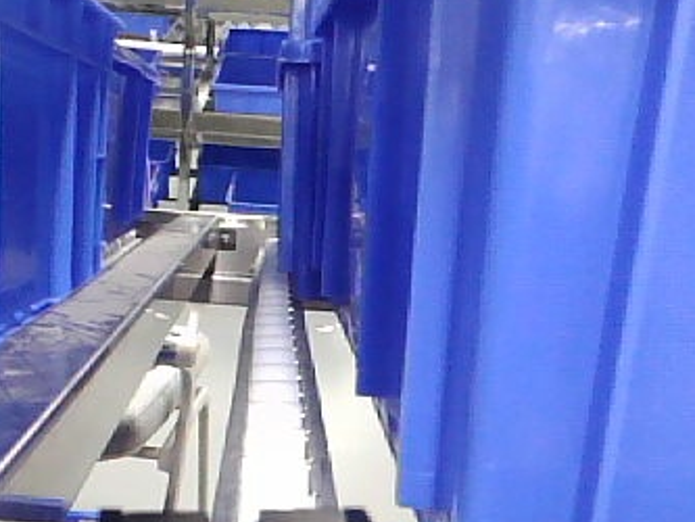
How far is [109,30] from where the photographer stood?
57.5cm

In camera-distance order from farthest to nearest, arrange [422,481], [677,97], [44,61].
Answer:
[44,61], [422,481], [677,97]

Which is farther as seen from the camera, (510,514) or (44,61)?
(44,61)

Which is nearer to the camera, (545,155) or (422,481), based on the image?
(545,155)

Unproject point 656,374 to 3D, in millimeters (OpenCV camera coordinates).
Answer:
(63, 24, 223)

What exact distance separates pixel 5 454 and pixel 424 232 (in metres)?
0.120

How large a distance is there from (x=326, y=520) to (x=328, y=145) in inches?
19.68

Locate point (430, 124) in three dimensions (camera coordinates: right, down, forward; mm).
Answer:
(18, -30, 230)

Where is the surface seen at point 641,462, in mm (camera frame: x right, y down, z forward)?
(62, 43, 227)

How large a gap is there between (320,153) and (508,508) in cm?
43.1

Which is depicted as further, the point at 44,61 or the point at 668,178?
the point at 44,61

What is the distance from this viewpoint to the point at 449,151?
0.231 meters

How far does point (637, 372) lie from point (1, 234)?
0.894 feet

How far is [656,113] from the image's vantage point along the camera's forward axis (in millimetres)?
208

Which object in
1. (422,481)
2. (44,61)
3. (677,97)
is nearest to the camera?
(677,97)

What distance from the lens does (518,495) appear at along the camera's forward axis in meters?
0.229

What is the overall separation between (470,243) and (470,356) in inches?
0.96

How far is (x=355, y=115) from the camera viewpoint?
0.485m

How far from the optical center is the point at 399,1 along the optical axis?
31.2 centimetres

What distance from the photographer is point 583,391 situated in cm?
22.4

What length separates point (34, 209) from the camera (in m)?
0.461

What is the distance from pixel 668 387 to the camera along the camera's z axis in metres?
0.224

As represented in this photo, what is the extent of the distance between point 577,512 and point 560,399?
0.083 ft
